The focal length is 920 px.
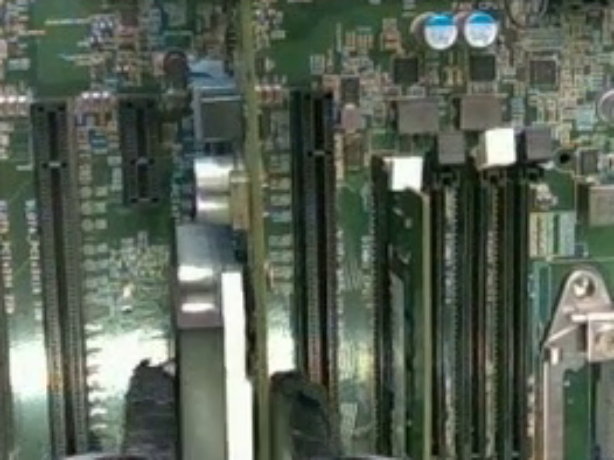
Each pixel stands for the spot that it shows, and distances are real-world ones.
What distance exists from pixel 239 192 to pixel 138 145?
5.9 cm

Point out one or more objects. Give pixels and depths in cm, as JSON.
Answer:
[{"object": "green motherboard", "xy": [552, 12], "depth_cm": 22.6}]

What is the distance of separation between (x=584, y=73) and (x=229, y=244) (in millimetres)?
112

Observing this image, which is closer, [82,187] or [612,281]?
[82,187]

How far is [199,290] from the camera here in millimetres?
152

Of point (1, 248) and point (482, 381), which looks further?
point (482, 381)

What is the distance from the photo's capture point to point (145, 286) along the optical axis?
22.5cm

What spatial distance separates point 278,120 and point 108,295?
0.06m

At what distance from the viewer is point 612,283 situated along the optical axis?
9.59 inches

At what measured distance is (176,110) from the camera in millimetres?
216

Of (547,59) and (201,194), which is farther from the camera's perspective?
(547,59)

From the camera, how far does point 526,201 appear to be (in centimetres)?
23.4

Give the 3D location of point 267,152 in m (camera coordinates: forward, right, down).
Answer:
(0.221, -0.010, -0.019)

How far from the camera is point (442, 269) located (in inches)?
9.25

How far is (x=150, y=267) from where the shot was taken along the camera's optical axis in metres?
0.22

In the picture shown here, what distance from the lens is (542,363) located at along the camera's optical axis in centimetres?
24.4

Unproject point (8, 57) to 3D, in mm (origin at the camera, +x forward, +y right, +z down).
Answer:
(207, -70, -40)

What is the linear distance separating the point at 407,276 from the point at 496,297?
24mm
